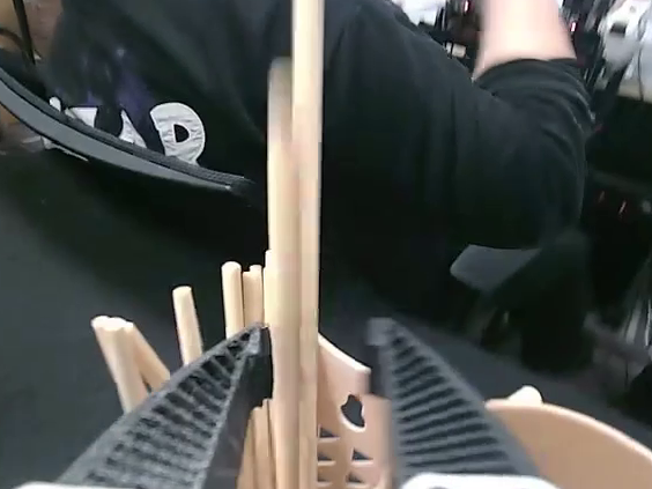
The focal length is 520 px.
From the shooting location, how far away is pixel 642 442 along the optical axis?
33.2 centimetres

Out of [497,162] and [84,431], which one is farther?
[497,162]

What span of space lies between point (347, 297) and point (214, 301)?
110 mm

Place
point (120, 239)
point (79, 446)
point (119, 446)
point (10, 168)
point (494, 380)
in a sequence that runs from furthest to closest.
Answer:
point (10, 168) > point (120, 239) > point (494, 380) > point (79, 446) > point (119, 446)

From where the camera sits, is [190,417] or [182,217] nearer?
[190,417]

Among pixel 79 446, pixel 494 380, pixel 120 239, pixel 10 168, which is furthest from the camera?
pixel 10 168

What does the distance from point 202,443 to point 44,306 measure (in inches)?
13.43

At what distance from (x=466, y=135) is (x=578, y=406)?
22.4 centimetres

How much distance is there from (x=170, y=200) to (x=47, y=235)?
0.348 feet

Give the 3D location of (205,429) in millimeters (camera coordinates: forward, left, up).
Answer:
(91, 21, -32)

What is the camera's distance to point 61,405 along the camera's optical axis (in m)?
0.32

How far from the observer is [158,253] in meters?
0.43

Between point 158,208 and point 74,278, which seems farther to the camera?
point 158,208

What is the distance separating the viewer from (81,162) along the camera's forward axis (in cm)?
53.3

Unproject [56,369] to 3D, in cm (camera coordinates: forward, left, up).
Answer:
(33.5, 17.4, -8.1)

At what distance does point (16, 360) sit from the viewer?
0.34m

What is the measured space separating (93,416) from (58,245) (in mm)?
176

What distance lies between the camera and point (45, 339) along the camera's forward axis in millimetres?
353

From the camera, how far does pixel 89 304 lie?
15.03 inches

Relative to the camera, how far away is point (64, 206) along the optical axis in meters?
0.47

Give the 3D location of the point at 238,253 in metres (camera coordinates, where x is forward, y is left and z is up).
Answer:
(0.440, 0.074, -0.008)

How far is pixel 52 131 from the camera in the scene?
461 millimetres

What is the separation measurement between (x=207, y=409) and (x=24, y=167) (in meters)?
0.52
